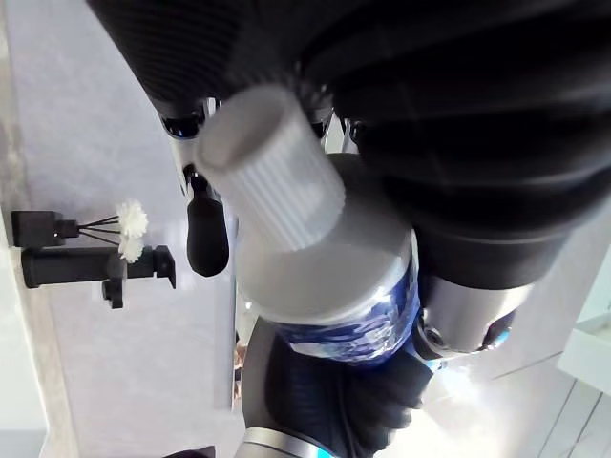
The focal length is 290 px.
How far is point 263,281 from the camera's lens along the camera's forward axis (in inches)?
2.96

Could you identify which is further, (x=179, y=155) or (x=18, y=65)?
(x=18, y=65)

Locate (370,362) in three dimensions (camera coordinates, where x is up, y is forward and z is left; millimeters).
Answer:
(-49, 114, -23)

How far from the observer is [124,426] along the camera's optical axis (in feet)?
1.698

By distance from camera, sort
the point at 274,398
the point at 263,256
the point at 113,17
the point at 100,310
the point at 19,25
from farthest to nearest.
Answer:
the point at 100,310
the point at 19,25
the point at 274,398
the point at 263,256
the point at 113,17

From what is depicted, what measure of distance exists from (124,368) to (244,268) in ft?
1.837

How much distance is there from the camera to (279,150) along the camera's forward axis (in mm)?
57

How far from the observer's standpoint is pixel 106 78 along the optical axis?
0.383 metres

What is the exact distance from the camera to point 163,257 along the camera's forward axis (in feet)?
1.295

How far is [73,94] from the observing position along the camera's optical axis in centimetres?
37.0

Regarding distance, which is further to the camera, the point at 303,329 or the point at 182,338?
the point at 182,338

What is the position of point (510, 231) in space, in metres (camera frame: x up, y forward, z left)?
(0.002, 0.065, -0.044)

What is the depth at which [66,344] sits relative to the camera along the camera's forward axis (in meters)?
0.441

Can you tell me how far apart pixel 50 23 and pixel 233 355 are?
590 mm

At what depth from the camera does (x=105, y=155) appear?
404mm

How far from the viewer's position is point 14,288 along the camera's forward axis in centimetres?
33.4

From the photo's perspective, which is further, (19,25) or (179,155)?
(19,25)

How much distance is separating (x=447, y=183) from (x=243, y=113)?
1.83 inches

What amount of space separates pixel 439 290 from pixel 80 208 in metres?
0.489

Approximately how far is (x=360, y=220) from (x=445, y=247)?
24 millimetres

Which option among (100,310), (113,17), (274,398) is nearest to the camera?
(113,17)

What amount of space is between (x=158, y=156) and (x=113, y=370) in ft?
1.199

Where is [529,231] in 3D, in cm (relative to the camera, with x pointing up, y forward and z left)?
(0.2, 6.3, -4.7)
